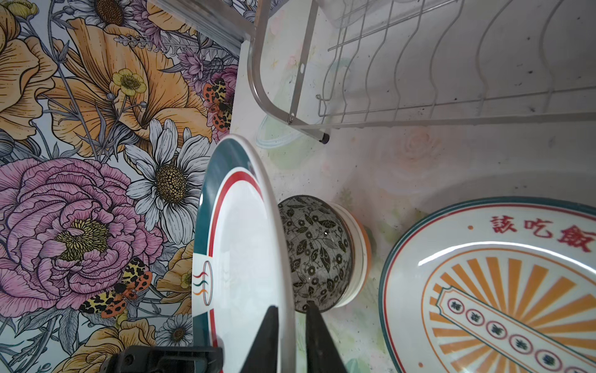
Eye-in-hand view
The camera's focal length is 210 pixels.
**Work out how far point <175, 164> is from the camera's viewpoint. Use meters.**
0.614 m

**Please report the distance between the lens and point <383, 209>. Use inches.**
10.3 in

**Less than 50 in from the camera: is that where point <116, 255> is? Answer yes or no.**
yes

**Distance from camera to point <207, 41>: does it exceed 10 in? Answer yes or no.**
yes

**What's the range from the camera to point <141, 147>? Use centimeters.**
55.6 cm

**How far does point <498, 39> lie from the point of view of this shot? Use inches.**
7.8 in

